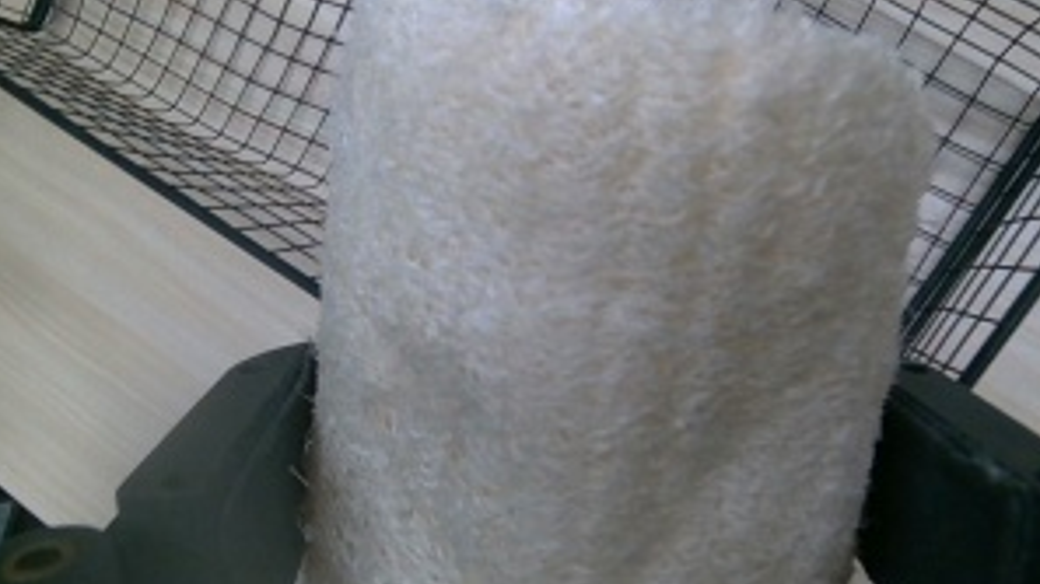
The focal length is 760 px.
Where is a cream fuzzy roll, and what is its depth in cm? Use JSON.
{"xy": [632, 162], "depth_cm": 5.8}
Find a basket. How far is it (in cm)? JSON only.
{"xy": [155, 29], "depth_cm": 31.6}
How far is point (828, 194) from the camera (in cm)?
6.2
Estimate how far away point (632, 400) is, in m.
0.064
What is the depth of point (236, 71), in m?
0.304
